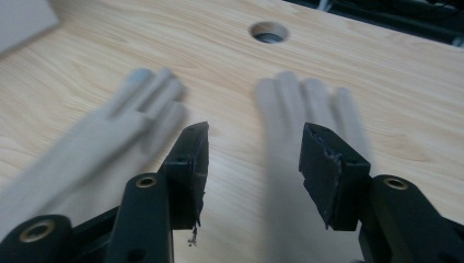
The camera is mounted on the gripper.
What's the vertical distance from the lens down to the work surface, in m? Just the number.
0.169
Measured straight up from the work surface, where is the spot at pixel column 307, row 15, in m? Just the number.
0.000
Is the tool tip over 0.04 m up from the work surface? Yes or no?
yes
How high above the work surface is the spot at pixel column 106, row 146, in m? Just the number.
0.017
